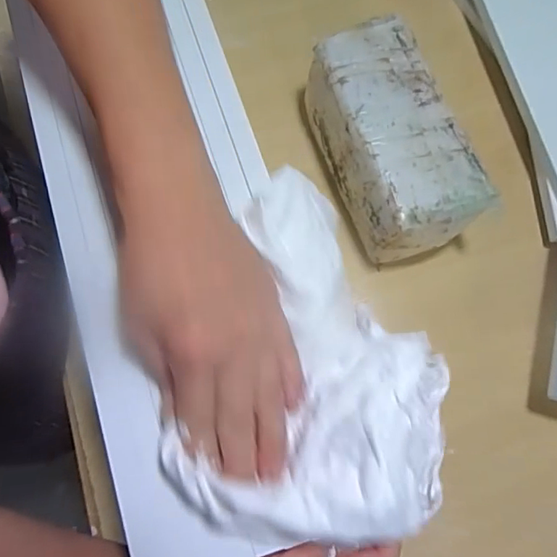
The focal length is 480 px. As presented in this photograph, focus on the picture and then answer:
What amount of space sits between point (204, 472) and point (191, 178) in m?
0.15

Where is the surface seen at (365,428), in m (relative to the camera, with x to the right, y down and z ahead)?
(0.042, 0.074, 0.240)

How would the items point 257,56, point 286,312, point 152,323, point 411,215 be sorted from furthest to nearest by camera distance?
point 257,56 → point 411,215 → point 286,312 → point 152,323

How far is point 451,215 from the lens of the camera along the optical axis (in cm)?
42.1

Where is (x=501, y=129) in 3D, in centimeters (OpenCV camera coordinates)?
(25.4, -17.1, 55.5)

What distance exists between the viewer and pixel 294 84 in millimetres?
574

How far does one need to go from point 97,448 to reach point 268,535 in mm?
266

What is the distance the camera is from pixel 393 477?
230 millimetres

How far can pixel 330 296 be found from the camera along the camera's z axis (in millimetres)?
286

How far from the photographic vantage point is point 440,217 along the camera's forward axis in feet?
1.37

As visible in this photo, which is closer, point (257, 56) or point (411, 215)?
point (411, 215)

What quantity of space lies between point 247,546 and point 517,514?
30.4 cm

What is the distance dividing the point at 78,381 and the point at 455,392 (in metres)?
0.35

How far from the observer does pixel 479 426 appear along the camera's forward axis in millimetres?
446

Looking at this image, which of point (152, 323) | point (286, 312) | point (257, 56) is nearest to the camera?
point (152, 323)

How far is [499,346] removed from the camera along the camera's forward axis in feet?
1.50

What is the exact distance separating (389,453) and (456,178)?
10.74 inches

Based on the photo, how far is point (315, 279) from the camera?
0.919ft

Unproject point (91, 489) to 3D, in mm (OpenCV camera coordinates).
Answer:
(-172, 193, 435)

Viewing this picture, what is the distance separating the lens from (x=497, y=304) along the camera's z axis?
484mm

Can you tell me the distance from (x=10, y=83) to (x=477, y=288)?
1.931ft

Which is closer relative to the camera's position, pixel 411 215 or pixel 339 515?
pixel 339 515

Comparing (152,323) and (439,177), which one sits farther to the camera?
(439,177)
